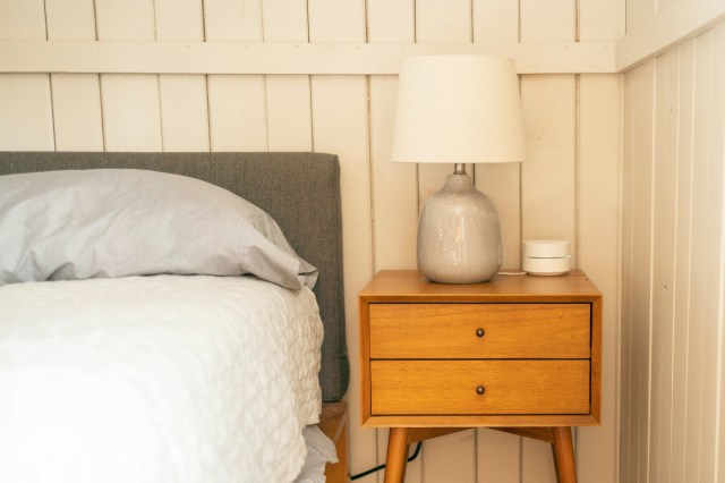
(1) depth from camera for the small white round device at (x=546, y=257)
Give it in centimeters.
Solution: approximately 247 cm
(2) Where along the depth axis is the table lamp at (x=458, y=138), counting from the camera? Give it in centimeters.
Solution: approximately 228 cm
(3) How far into the scene is the lower drawer at (x=479, y=387), counting from the camera? Give it in centimeters.
Solution: approximately 227 cm
(4) Does the gap between the lens and the spot at (x=148, y=120) exceed 100 cm?
Solution: yes
(5) Which one is more in the foreground, the spot at (x=91, y=405) or the upper drawer at (x=480, y=329)?
Solution: the spot at (x=91, y=405)
(6) Find the depth of the spot at (x=694, y=71). Give it in centimeters.
Solution: approximately 211 cm
